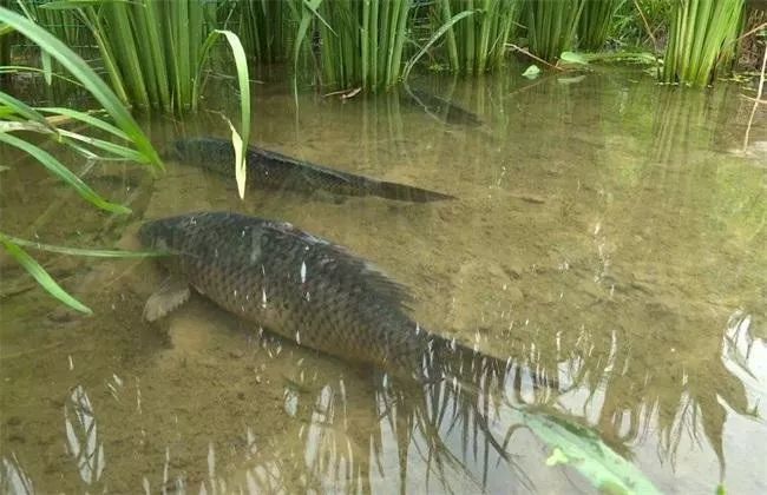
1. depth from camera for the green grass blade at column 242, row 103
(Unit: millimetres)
About 1215 millimetres from the camera.
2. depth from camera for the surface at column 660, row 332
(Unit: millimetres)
About 1230 millimetres from the camera.
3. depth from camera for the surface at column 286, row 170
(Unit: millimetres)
About 1663 millimetres from the camera.
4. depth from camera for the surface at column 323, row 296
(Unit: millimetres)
About 1207 millimetres from the camera.
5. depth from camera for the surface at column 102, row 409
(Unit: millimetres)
About 1112 millimetres from the camera.
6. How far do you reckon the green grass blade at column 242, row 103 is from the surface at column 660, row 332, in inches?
About 22.3 inches.
